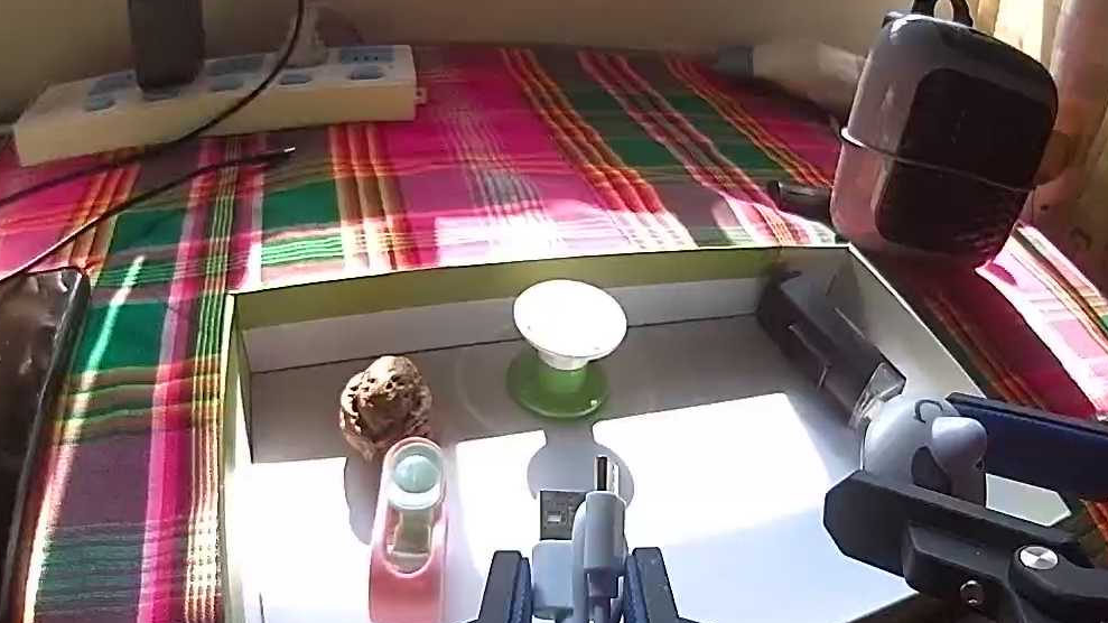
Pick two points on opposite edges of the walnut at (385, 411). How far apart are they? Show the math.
Actual span ≈ 2.2 cm
Edge pixels: (366, 369), (399, 440)
Span in pixels = √((399 - 366)² + (440 - 369)²) = 78 px
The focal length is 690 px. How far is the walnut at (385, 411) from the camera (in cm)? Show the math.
Distance from the camera = focal length · actual span / span in pixels = 690 · 2.2 / 78 = 19.5 cm
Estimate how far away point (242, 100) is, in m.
0.326
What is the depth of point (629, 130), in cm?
40.6
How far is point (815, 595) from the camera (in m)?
0.192
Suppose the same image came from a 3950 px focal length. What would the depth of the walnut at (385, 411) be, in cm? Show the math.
Distance from the camera = focal length · actual span / span in pixels = 3950 · 2.2 / 78 = 111.4 cm
